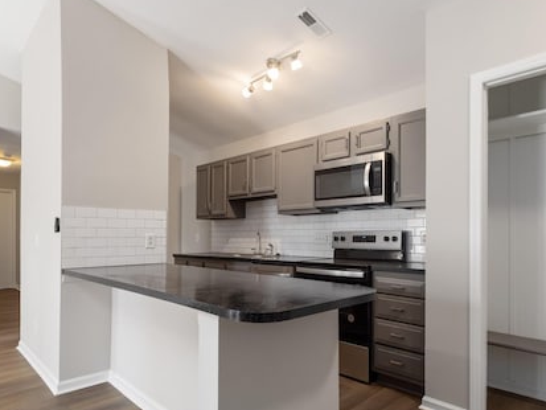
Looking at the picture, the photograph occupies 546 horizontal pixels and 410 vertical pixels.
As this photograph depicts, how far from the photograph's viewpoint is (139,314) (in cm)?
232

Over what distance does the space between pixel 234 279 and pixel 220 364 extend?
0.62m

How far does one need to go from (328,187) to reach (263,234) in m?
1.41

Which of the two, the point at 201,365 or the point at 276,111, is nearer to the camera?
the point at 201,365

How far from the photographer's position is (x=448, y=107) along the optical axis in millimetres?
2202

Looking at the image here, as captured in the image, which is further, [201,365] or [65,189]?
[65,189]

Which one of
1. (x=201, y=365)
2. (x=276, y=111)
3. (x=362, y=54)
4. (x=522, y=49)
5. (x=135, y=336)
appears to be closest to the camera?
(x=201, y=365)

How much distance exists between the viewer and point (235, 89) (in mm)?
3756

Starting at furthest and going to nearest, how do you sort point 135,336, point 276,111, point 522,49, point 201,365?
point 276,111, point 135,336, point 522,49, point 201,365

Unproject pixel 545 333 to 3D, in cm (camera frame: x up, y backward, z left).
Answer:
(-88, -235, -186)

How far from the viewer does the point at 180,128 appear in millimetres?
5073

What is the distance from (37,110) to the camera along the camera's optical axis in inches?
119

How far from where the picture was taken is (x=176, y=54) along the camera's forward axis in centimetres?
330

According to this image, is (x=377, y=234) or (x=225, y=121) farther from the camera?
(x=225, y=121)

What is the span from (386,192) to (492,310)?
1.18 m

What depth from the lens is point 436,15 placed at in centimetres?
232

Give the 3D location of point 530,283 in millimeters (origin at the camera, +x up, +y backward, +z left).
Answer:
(-556, -2446, -1815)

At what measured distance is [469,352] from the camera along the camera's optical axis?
6.63 feet

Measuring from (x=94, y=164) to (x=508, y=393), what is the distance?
11.0 ft

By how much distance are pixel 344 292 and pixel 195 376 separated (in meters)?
0.94

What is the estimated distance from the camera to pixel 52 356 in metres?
2.55

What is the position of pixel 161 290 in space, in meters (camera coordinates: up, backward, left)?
(-0.35, -1.46, 0.45)

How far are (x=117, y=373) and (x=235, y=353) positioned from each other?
1.76m
